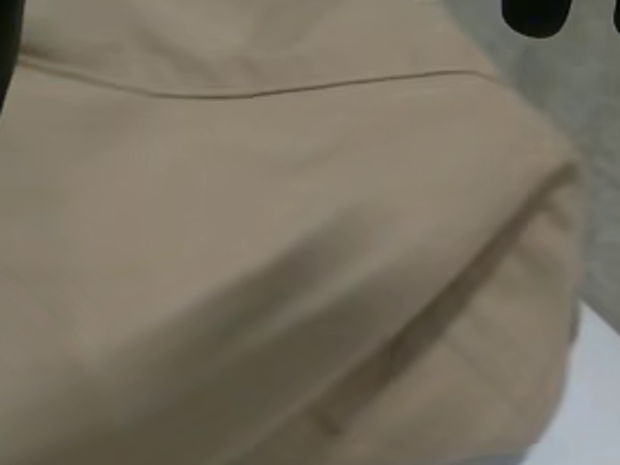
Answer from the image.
depth to the point at [541, 46]:
67.3 cm
depth to the point at [616, 112]:
64.2 cm
the point at [580, 13] depth (from camera):
65.4 cm
